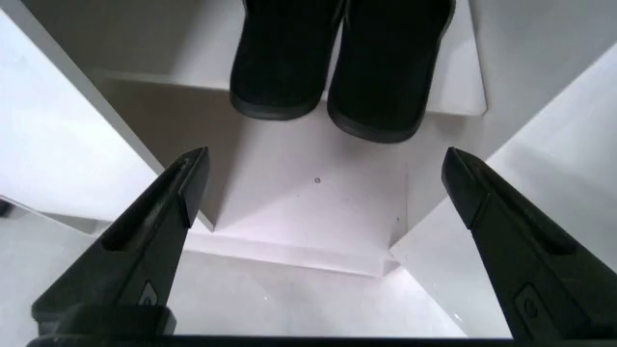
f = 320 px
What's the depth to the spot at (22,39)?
5.0 inches

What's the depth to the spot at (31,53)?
5.3 inches

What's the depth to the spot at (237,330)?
17.1 inches

